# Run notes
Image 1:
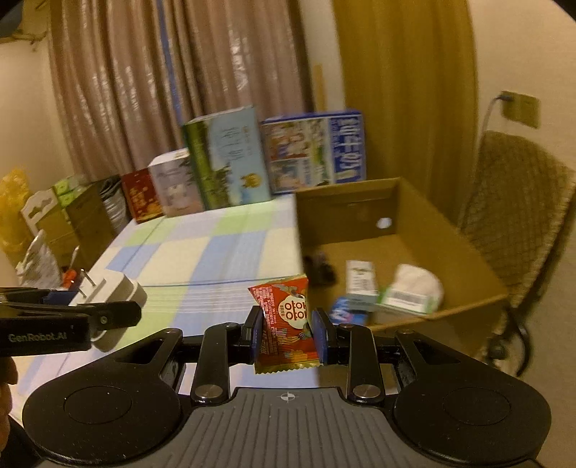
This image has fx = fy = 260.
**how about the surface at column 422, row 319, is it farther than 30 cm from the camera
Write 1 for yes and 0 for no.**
0

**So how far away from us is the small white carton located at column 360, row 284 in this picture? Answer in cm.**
36.9

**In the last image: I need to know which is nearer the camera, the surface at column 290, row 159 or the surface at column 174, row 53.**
surface at column 290, row 159

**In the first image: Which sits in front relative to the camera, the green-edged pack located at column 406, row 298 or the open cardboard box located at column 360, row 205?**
green-edged pack

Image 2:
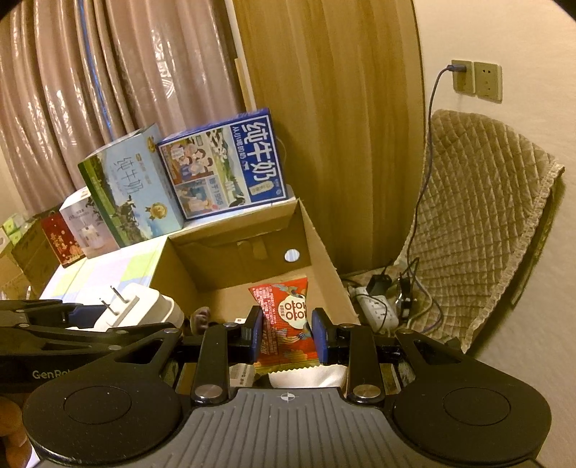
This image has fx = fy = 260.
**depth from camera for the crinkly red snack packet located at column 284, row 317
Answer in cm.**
13.9

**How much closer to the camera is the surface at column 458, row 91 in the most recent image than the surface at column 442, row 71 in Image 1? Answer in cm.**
12.9

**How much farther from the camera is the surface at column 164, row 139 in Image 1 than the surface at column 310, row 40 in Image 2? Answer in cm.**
97.1

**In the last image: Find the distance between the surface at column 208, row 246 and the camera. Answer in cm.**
40.4

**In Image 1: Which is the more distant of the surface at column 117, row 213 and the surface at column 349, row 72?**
surface at column 117, row 213

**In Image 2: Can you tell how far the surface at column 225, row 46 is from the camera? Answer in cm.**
110.1

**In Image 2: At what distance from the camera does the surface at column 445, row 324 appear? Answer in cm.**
64.9

